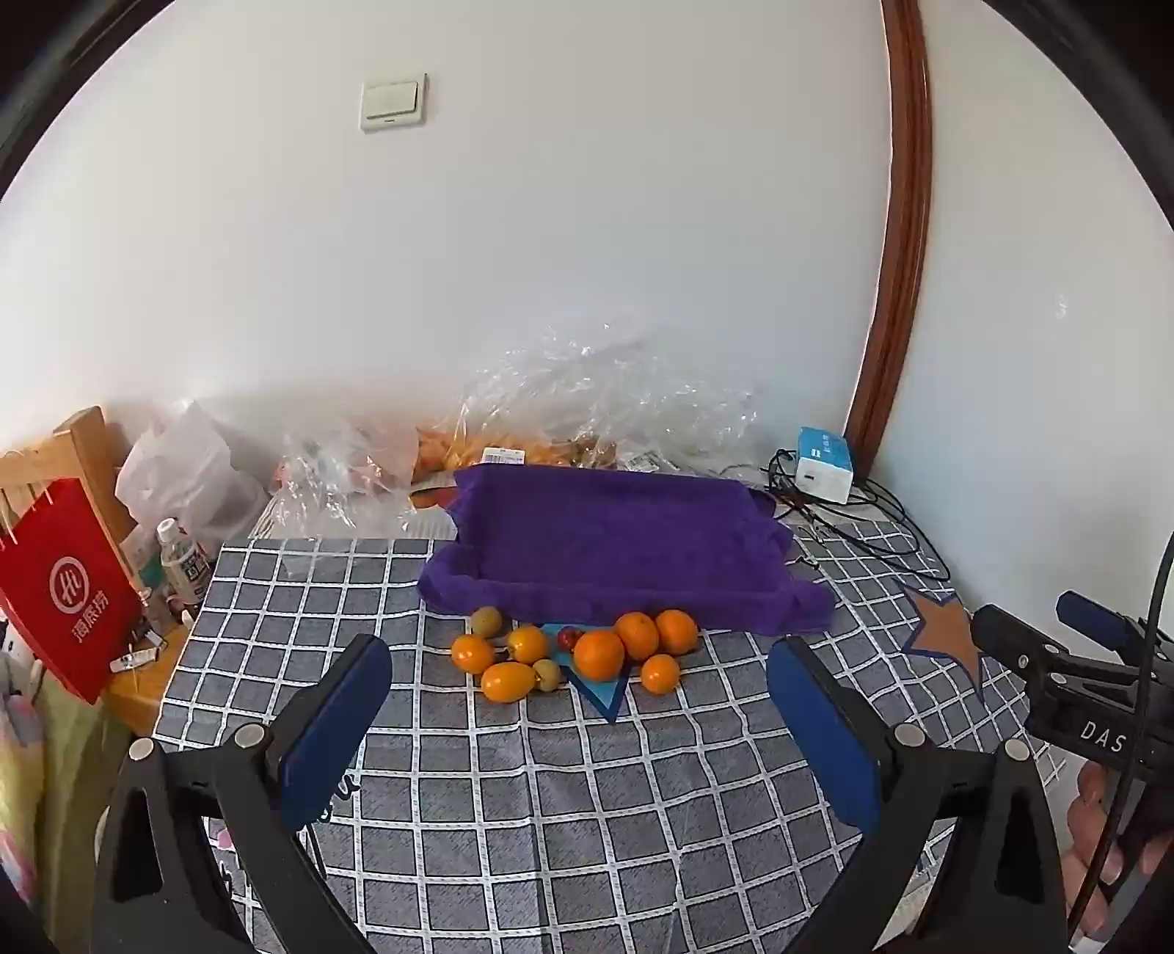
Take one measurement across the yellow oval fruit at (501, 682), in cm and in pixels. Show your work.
True size ≈ 4.0 cm
Opposite edges: (481, 682), (536, 682)
Size in pixels = 536 − 481 = 55 px
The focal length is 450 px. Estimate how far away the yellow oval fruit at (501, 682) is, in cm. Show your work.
Distance = focal length × true size / size in pixels = 450 × 4.0 / 55 = 32.7 cm
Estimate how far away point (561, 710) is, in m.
0.317
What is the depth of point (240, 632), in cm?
32.3
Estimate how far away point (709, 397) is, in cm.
57.9
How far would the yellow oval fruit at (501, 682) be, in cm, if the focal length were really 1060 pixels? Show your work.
Distance = focal length × true size / size in pixels = 1060 × 4.0 / 55 = 77.1 cm
